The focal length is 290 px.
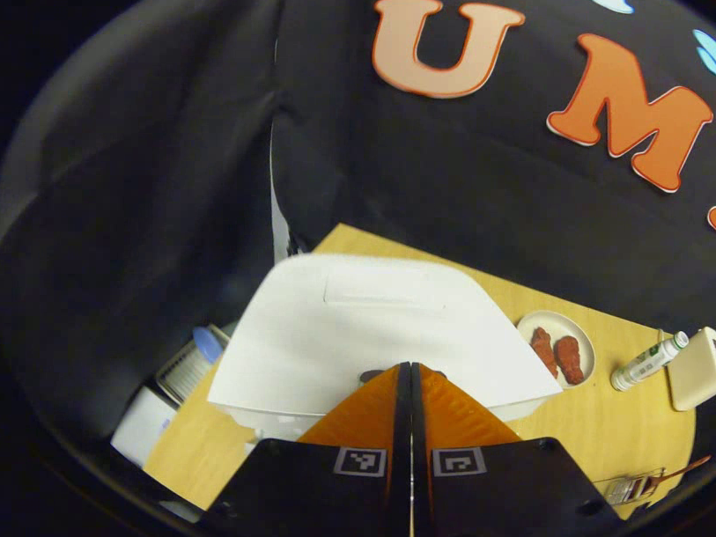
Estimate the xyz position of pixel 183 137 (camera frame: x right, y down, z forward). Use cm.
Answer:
(-41.7, -32.4, 48.9)

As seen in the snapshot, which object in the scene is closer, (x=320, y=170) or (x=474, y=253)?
(x=474, y=253)

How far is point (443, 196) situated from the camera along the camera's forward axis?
0.620m

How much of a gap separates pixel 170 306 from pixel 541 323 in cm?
93.1

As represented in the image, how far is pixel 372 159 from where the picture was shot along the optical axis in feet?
2.192

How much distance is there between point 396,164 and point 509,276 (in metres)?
0.436

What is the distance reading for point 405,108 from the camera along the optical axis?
530 millimetres

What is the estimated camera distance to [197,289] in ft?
2.495

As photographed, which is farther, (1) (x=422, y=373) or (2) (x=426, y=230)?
(2) (x=426, y=230)

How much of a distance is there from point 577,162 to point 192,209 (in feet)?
2.925

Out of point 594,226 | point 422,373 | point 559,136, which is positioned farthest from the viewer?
point 594,226

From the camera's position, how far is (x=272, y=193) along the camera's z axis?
92.1 cm

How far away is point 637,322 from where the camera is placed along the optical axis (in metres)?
0.499

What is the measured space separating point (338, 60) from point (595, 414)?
106.2 cm

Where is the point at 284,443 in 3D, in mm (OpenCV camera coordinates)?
(-26, 62, 71)

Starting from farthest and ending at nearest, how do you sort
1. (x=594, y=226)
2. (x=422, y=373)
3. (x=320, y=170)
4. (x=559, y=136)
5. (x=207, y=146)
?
(x=320, y=170) → (x=207, y=146) → (x=594, y=226) → (x=559, y=136) → (x=422, y=373)

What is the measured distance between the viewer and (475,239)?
0.639 metres

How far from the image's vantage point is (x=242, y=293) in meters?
0.996

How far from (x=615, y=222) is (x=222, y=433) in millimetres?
846

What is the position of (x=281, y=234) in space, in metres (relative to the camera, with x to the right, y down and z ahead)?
(-0.305, -0.147, 1.076)

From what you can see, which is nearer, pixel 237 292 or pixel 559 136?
pixel 559 136

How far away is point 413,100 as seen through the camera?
508 millimetres

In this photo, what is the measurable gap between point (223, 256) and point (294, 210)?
307mm
